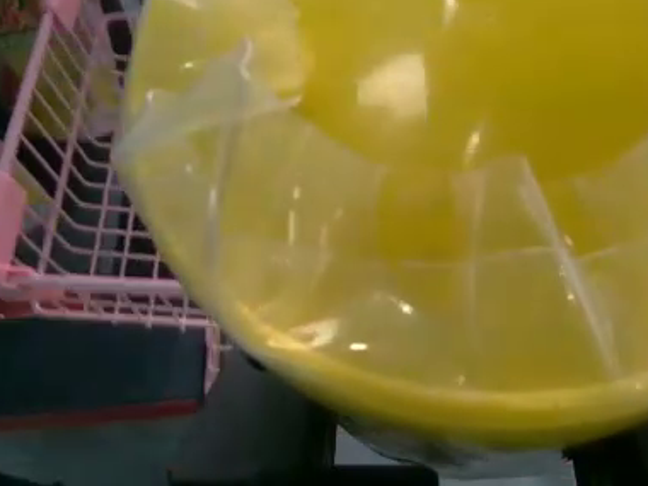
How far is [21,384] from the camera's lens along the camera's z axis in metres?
0.97

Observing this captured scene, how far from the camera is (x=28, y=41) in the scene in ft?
1.88

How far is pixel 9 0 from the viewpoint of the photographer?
1.812 feet

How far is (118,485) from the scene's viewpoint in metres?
1.00

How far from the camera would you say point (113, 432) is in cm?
102.6

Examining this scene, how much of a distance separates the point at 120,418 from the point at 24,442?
19.8 cm

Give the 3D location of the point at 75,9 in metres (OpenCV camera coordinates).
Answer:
(-0.196, -0.187, 0.473)

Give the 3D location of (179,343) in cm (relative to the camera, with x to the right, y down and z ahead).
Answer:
(-23.2, 16.6, 97.5)

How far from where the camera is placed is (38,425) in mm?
968

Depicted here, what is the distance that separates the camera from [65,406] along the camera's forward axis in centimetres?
95.4

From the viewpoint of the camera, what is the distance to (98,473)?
3.300 ft

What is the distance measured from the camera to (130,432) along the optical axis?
102.3 cm

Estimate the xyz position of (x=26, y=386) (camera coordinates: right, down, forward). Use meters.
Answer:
(-0.466, 0.227, 0.971)
